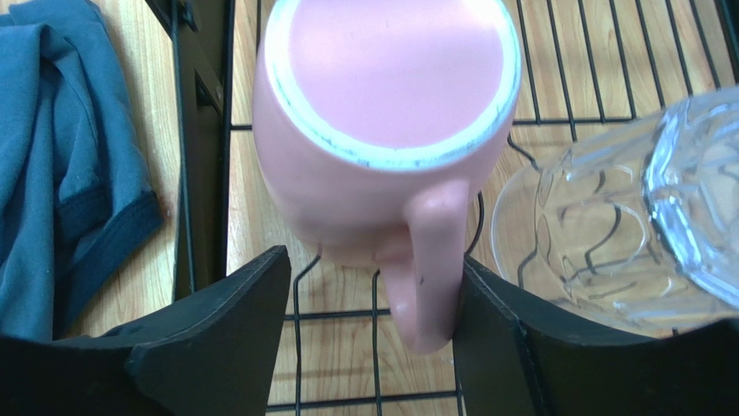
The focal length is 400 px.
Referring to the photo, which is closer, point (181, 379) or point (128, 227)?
point (181, 379)

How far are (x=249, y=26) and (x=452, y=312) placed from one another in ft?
0.658

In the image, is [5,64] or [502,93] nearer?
[502,93]

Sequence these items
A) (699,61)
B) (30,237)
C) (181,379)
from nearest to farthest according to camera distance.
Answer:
(181,379) < (30,237) < (699,61)

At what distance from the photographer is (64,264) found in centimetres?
17.9

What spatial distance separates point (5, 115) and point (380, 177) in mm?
192

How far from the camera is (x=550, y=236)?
0.149 m

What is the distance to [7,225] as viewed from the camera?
0.167 metres

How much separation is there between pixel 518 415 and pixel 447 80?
6.9cm

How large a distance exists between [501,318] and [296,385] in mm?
137

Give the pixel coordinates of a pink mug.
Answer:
(386,111)

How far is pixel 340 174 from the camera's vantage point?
0.086 meters

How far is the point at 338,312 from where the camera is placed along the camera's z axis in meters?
0.199

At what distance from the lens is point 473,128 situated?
0.084 m

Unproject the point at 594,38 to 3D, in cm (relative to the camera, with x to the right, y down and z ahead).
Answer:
(13.4, -10.1, 23.8)

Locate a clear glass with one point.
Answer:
(646, 214)

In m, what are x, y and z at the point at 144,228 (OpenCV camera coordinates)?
(-0.107, 0.010, 0.189)

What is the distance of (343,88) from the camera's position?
8.4cm

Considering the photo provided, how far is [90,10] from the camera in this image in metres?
0.209
